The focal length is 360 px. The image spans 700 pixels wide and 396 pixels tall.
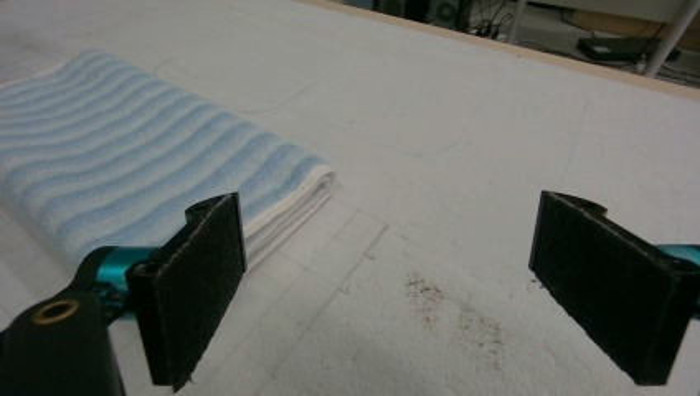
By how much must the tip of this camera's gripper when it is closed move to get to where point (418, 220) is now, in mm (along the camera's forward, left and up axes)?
(91, -31, -4)

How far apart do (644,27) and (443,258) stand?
209.6cm

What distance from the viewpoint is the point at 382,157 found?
9.53 inches

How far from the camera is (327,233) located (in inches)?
7.74

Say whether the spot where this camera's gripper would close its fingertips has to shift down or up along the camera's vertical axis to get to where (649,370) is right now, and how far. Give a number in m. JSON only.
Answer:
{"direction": "down", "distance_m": 0.024}

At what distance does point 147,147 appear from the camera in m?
0.229

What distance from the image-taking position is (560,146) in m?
0.253

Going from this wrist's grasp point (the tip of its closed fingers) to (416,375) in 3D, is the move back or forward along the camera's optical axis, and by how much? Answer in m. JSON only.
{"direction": "forward", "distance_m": 0.033}

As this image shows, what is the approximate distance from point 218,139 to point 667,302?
226 mm

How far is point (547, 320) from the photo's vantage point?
0.161m

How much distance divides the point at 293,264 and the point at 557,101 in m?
0.256

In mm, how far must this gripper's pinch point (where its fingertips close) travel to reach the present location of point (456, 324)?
79

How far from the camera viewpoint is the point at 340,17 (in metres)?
0.409

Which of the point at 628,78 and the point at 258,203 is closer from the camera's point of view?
the point at 258,203

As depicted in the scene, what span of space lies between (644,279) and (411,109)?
0.234 m

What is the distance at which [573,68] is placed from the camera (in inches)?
13.21

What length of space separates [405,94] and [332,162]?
0.344 ft

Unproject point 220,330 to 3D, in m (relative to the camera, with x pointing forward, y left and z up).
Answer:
(0.158, 0.057, -0.058)

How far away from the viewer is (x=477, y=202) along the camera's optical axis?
0.214 m

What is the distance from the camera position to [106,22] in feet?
1.362

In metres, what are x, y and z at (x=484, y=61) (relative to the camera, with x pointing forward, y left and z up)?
(0.343, -0.131, 0.132)

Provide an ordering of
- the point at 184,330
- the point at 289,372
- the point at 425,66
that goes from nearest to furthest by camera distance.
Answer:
the point at 184,330 < the point at 289,372 < the point at 425,66

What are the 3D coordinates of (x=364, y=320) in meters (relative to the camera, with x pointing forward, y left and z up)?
(0.161, -0.007, -0.055)

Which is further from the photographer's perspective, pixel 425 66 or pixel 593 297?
pixel 425 66

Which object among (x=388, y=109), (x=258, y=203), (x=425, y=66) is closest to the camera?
(x=258, y=203)

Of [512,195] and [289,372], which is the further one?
[512,195]

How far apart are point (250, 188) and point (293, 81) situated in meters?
0.144
